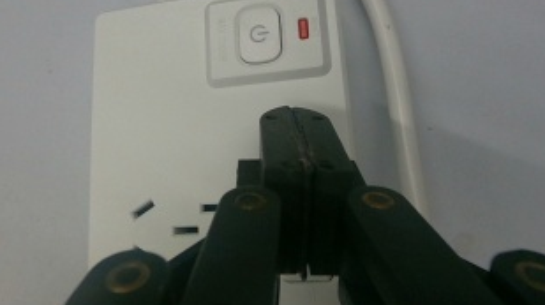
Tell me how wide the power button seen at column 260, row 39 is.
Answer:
13 mm
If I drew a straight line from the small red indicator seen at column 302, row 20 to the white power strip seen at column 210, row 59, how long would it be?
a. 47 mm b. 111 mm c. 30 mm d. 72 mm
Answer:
c.
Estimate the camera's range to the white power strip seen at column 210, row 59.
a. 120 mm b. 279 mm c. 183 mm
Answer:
a.
